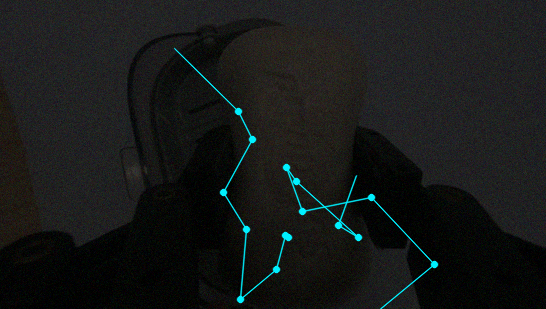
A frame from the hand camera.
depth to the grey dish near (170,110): 14 cm
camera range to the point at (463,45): 19 cm
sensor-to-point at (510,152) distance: 18 cm
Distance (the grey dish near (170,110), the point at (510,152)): 21 cm
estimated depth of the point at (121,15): 18 cm
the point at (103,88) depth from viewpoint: 17 cm
